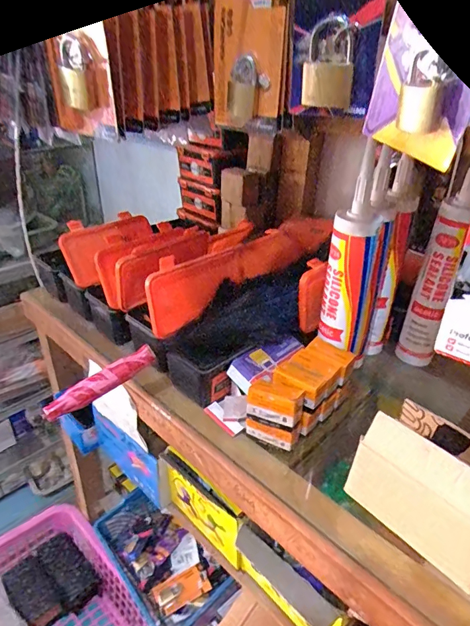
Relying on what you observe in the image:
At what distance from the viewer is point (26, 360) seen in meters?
1.283

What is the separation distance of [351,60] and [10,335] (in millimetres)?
1189

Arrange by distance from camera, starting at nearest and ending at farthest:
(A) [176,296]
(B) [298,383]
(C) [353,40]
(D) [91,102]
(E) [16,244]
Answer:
(C) [353,40] < (D) [91,102] < (B) [298,383] < (A) [176,296] < (E) [16,244]

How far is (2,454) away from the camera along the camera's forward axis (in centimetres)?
140.0

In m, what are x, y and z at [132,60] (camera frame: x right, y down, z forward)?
(-0.081, -0.200, 0.340)

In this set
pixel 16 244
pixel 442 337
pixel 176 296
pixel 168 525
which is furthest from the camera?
pixel 16 244

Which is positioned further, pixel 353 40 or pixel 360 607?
pixel 360 607

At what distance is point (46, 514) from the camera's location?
99.3 centimetres

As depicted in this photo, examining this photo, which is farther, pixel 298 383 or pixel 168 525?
pixel 168 525

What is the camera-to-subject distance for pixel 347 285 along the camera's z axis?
1.509ft

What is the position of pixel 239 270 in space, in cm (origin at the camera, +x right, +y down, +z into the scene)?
(0.6, -5.6, 57.5)

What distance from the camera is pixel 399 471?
13.94 inches

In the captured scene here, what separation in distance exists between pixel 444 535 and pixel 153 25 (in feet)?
1.518

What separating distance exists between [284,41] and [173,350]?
33.2cm

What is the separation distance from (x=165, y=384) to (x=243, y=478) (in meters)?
0.162

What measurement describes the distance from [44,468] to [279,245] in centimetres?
128.8

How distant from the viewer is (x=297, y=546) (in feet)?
1.261

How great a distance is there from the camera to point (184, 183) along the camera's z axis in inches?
35.22

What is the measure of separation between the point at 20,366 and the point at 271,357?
1.044 metres

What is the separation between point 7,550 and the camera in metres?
0.957

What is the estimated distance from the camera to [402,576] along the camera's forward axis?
1.142 ft

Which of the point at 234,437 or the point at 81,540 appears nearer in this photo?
the point at 234,437

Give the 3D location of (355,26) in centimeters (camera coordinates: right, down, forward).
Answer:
(7.8, -18.5, 27.8)
